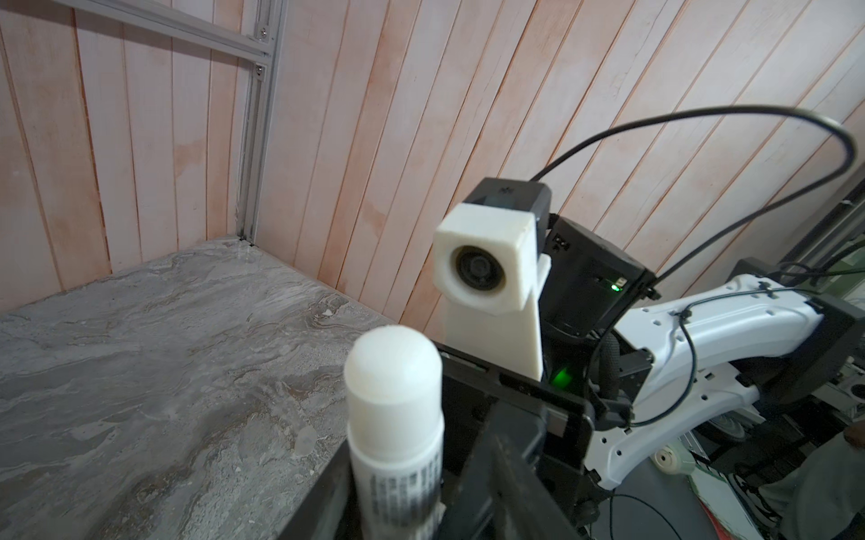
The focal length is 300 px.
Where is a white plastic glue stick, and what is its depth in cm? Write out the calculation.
Pixel: (392, 347)
Endpoints: (347, 435), (443, 431)
Size in pixels = √((443 - 347)² + (435 - 431)²) = 96 px
Physical size ≈ 2.4 cm
Depth = focal length × physical size / size in pixels = 300 × 2.4 / 96 = 7.5 cm
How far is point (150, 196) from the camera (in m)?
0.54
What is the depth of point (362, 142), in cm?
64.8
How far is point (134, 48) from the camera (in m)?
0.43
